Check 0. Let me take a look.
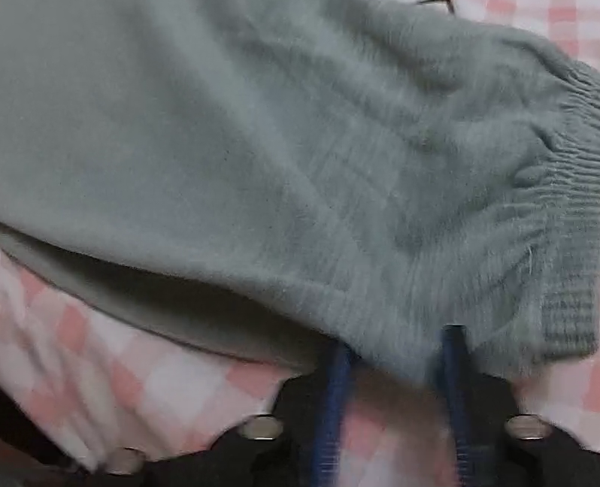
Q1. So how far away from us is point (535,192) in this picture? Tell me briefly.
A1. Along the camera's viewing axis, point (535,192) is 13.4 cm out.

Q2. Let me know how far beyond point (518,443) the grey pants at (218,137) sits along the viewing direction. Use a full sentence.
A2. Seen from the camera, the grey pants at (218,137) lie further off than point (518,443) by about 9.9 cm.

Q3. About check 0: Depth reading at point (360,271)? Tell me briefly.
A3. The z-distance from the camera to point (360,271) is 13.8 cm.

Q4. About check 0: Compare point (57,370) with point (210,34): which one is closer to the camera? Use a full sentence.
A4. Comparing point (57,370) and point (210,34), the smaller distance from the camera belongs to point (57,370).

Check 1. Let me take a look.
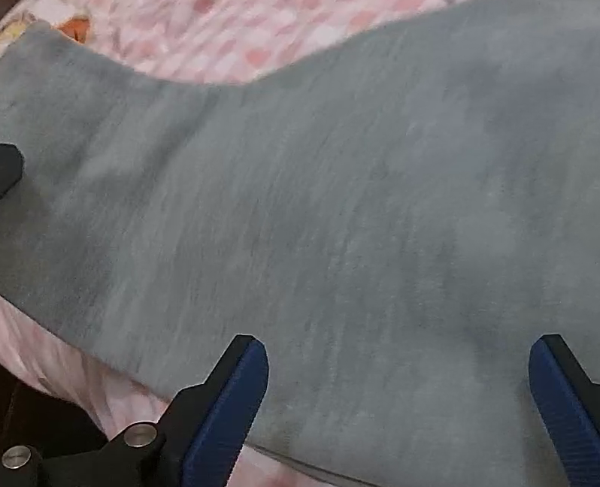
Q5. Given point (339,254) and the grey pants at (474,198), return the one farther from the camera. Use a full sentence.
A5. When point (339,254) and the grey pants at (474,198) are compared by camera distance, the farther is point (339,254).

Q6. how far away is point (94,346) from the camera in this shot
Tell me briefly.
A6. The distance from the camera to point (94,346) is 21.9 cm.

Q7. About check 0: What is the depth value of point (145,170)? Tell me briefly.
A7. The camera's distance to point (145,170) comes out to 17.4 cm.

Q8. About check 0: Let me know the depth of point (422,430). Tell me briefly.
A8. The depth of point (422,430) is 13.0 cm.

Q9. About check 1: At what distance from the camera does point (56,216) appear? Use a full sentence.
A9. The estimated depth of point (56,216) from the camera is 20.9 cm.

